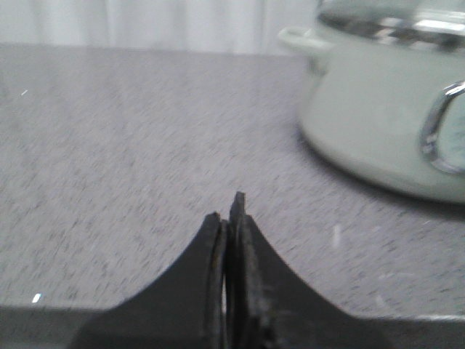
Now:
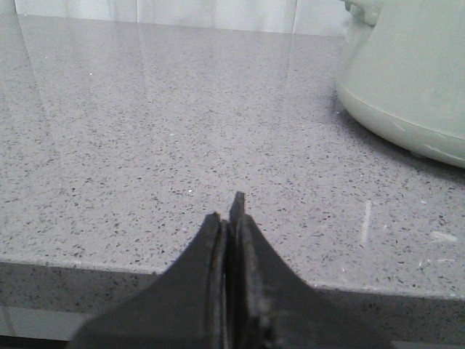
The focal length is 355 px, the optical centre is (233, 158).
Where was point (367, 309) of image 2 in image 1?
hidden
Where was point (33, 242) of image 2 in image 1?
[30, 287]
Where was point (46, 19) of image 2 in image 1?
[20, 48]
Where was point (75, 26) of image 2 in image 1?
[50, 55]
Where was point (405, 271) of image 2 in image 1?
[359, 295]
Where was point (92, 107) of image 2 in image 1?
[74, 145]
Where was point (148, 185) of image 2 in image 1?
[132, 226]
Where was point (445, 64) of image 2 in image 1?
[388, 108]
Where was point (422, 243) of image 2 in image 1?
[374, 268]
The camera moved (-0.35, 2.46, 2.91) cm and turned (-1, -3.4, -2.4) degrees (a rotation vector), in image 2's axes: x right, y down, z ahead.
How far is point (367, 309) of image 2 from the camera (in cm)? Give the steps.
Match in image 1: hidden, so can't triangulate
Depth by eye ~ 18.1 cm
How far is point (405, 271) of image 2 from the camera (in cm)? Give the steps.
Match in image 1: (359, 295)
Lens distortion: small
With the camera's turn undone = (359, 295) rotated by (1, 3.4, 2.4) degrees = (376, 297)
Disparity in x = 376 - 405 = -29 px
Pixels from centre = 376 - 233 = 143 px
Depth = (focal length * move right - pixels from centre * move ahead) / disparity = (355 * (-0.35) - 143 * 2.91) / (-29) = (-124.25 - 416.13) / (-29) = -540.38 / (-29) = 18.6 cm
